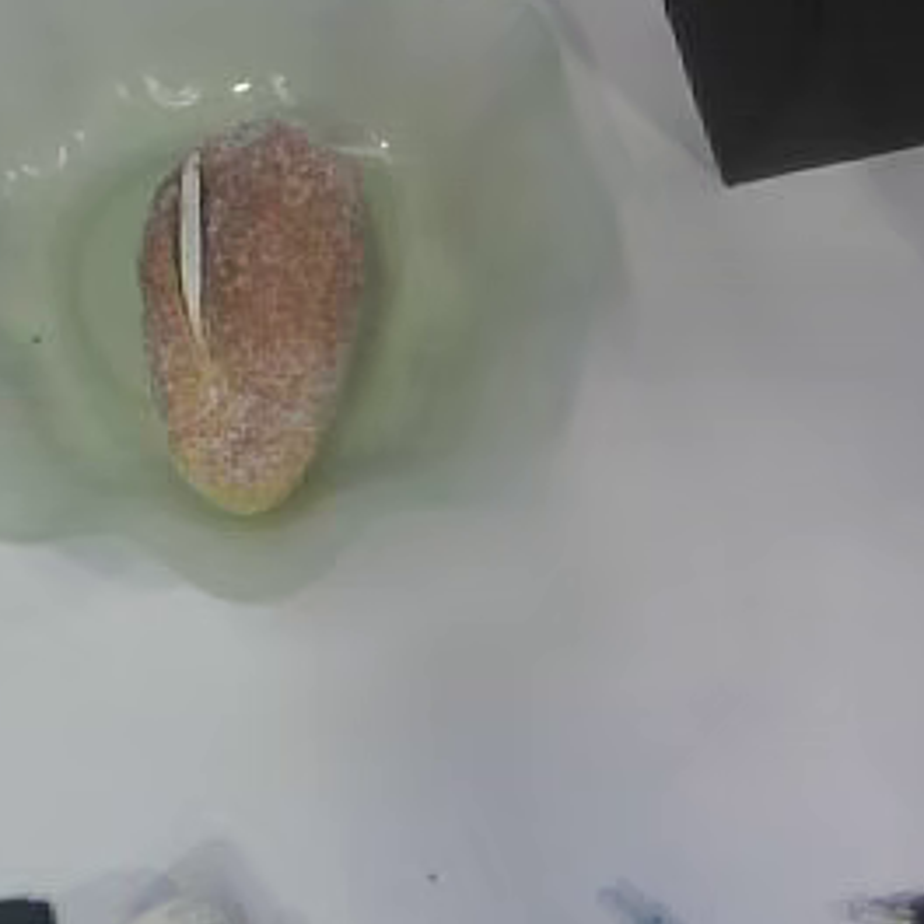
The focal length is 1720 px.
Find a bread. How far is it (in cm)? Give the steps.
Location: (250, 344)
Edges: (252, 124), (252, 512)
Apparent size = 512 - 124 = 388 px
Physical size ≈ 10.9 cm
Depth = focal length * physical size / apparent size = 1720 * 10.9 / 388 = 48.3 cm
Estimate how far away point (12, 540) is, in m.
0.46
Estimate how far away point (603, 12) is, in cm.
56.2
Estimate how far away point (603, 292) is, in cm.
53.3
